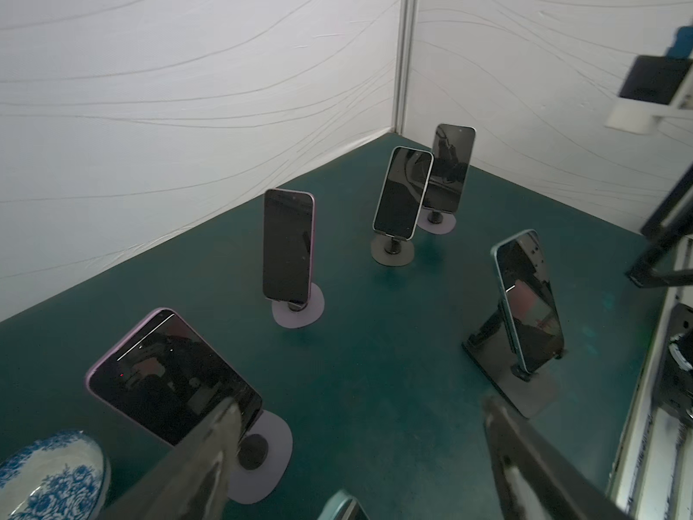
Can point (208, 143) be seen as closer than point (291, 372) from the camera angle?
No

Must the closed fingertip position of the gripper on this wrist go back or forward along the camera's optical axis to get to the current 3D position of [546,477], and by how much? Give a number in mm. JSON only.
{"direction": "back", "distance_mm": 30}

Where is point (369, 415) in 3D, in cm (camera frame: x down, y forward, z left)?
(18.0, 36.4, -2.9)

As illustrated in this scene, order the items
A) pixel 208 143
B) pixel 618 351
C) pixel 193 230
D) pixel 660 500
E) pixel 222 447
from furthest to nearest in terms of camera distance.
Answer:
pixel 193 230
pixel 208 143
pixel 618 351
pixel 660 500
pixel 222 447

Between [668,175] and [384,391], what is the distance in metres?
0.666

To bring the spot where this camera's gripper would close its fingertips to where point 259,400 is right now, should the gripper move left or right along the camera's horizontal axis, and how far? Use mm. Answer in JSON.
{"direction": "left", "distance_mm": 95}

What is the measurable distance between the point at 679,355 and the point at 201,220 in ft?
2.696

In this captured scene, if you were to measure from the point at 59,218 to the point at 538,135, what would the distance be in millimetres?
935

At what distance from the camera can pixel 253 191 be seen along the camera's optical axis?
67.7 cm

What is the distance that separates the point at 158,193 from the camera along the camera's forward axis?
0.544 meters

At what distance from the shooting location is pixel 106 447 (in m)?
0.358

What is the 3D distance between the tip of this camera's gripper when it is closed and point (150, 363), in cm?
21.6

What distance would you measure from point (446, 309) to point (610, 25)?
1.871ft

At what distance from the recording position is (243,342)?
1.439 feet

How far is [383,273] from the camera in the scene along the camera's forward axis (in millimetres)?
515

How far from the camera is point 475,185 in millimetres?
691

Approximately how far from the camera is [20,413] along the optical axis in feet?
1.272

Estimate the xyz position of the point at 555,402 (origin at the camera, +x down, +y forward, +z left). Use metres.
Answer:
(0.170, 0.361, -0.267)

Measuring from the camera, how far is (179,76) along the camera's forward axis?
0.485 m

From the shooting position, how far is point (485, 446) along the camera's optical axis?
33.5cm

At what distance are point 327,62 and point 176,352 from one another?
0.647 metres

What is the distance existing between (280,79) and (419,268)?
0.459 m

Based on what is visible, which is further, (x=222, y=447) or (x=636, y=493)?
(x=636, y=493)

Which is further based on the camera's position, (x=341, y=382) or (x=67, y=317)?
(x=67, y=317)

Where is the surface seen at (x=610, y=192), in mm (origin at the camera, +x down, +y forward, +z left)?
(-138, 602, -580)

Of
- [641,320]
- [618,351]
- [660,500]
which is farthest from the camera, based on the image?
[641,320]

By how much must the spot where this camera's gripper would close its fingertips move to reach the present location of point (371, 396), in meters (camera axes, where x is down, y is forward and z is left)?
(0.116, 0.282, -0.028)
